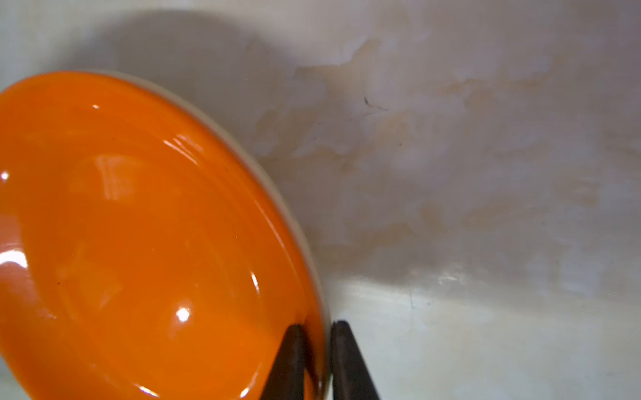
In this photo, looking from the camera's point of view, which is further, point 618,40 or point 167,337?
point 167,337

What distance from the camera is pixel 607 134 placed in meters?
0.10

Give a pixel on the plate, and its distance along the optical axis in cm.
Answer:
(132,262), 12.3 cm

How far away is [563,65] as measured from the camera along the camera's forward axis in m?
0.09

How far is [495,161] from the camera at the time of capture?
0.10 m

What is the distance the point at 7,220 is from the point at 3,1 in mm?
82

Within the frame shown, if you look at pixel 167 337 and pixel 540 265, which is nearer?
pixel 540 265

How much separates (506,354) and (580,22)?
0.351 feet

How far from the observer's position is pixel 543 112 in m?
0.10

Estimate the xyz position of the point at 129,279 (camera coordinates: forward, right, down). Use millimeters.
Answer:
(126, -74, 28)

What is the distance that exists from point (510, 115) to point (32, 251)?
0.598 ft

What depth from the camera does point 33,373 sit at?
14.1 centimetres

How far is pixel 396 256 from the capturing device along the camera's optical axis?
0.12 meters

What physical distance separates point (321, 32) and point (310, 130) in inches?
1.23

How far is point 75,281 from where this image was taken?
0.13m

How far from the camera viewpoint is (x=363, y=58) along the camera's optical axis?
0.329ft

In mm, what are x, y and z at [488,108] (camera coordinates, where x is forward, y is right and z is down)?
(99, 53, -28)

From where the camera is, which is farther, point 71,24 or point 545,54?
point 71,24
